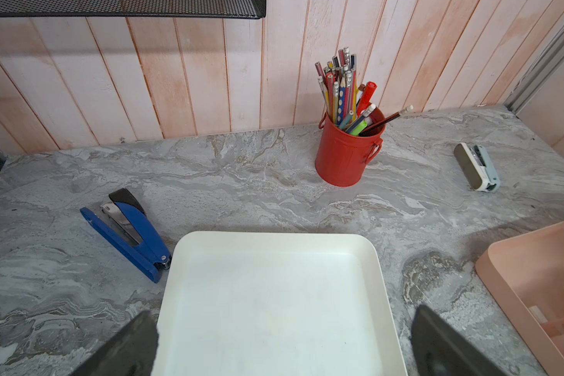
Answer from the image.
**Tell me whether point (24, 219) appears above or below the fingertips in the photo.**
above

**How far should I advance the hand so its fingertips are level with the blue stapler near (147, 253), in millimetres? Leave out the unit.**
195

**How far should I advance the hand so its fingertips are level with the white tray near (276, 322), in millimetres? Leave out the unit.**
145

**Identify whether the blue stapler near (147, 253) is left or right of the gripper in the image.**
left

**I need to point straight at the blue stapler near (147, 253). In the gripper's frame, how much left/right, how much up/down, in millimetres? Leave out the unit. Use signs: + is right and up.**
-178, -154

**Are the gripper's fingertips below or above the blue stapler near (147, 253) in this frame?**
below

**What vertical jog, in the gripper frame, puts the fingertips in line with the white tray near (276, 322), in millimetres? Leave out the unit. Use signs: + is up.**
-213

